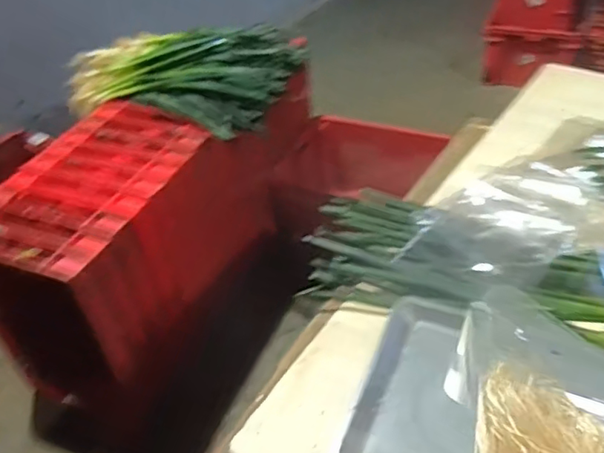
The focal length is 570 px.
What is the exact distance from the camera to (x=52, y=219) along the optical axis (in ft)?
4.54

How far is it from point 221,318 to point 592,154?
106.6 cm

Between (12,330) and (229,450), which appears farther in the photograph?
(12,330)

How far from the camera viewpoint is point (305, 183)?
2.05 metres

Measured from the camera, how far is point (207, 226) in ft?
5.17

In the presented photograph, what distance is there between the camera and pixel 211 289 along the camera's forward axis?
1.65 m

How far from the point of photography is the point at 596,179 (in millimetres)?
1028

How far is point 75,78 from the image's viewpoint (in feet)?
5.67

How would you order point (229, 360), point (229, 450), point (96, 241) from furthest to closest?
1. point (229, 360)
2. point (96, 241)
3. point (229, 450)

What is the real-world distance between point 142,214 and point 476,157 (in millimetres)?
764

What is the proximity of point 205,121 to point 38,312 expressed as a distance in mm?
718

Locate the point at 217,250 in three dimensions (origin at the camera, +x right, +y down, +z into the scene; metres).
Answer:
(-0.241, 0.068, 1.628)

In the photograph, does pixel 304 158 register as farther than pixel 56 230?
Yes

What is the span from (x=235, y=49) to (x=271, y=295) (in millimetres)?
744

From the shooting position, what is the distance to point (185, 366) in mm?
1610

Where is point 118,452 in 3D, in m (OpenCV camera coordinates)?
(-0.489, 0.602, 1.530)

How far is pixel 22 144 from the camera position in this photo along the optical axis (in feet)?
7.19

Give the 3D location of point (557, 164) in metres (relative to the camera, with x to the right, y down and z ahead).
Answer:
(0.477, -0.116, 1.073)

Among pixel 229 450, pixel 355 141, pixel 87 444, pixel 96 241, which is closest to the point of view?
pixel 229 450

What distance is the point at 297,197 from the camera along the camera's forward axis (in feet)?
5.80

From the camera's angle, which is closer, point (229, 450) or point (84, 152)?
point (229, 450)

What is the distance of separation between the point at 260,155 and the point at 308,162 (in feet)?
1.32

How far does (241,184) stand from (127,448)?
778 mm
